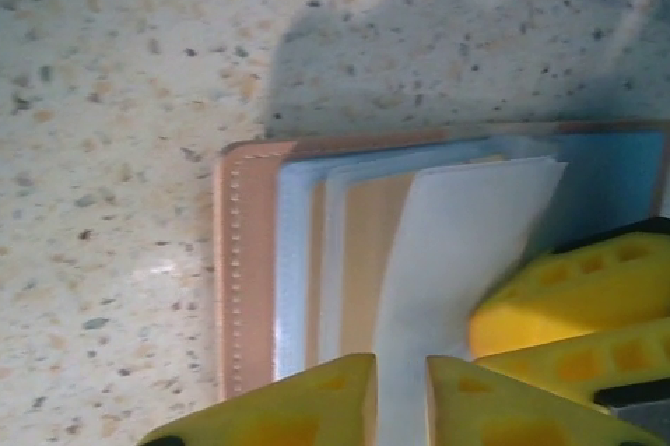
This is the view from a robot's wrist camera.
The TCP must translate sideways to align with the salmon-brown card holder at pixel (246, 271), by 1.4 inches to the left.
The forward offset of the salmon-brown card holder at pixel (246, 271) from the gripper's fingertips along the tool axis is 1.5 inches.
